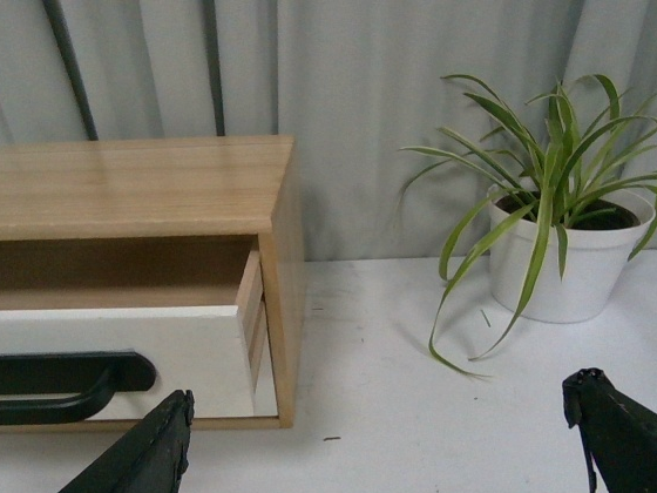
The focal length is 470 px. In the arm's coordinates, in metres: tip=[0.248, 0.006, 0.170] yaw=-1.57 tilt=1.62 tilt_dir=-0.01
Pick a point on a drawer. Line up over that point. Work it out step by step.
Drawer: pixel (183, 352)
Spot straight below the gripper: below the image
Error right in the image ≈ -0.088 m
Error up in the image ≈ 0.133 m
Image right, in the arm's axes = (cos(yaw), sin(yaw)) = (cos(-1.57), sin(-1.57)) = (0.001, -1.000)
Image up, in the arm's axes = (-sin(yaw), cos(yaw)) = (1.000, 0.001)
Move = error right × image right + error up × image up = -0.088 × (0.001, -1.000) + 0.133 × (1.000, 0.001) = (0.133, 0.088) m
Goal = tip + move = (0.248, 0.006) + (0.133, 0.088) = (0.381, 0.094) m
Length of the move = √(0.133² + 0.088²) = 0.159 m
Lined up already (within 0.02 m)? 0.159 ≥ 0.02, so no
